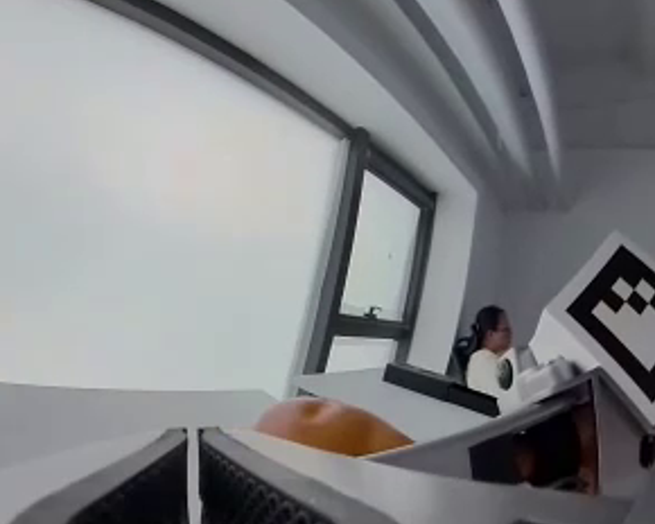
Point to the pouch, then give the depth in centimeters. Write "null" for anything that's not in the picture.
null
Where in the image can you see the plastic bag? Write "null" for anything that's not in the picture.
null
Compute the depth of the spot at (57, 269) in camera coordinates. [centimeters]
68.6 centimeters
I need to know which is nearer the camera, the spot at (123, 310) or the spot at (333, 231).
The spot at (123, 310)
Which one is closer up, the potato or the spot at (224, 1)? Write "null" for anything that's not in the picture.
The potato
